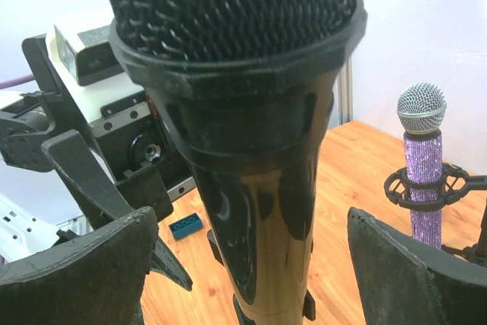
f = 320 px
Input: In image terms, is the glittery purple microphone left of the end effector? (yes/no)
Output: No.
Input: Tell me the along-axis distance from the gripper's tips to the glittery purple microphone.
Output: 8.0 inches.
